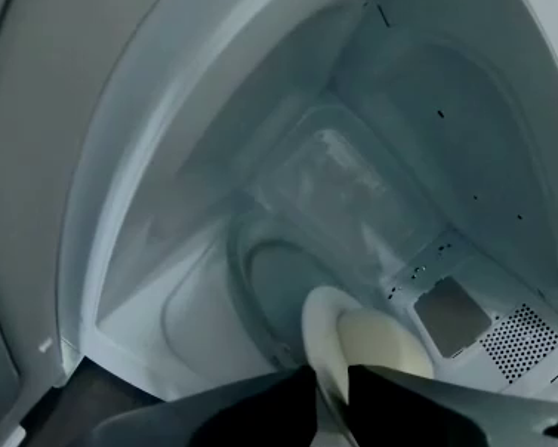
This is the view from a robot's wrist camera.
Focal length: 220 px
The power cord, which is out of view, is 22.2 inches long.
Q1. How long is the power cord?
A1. The power cord is 22.2 inches long.

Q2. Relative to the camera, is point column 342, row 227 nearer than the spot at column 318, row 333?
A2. no

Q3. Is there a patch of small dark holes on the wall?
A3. Yes, there is a patch of small dark holes on the right side.

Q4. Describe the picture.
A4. Black gripper fingers hold a pale rounded item in front of a light grey, box-like interior that looks like the inside of a microwave.

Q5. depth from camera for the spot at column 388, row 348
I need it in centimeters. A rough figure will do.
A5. about 11 cm

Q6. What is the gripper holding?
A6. A white, plate-like object

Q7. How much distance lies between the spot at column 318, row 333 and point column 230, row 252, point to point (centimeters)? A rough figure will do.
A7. about 10 cm

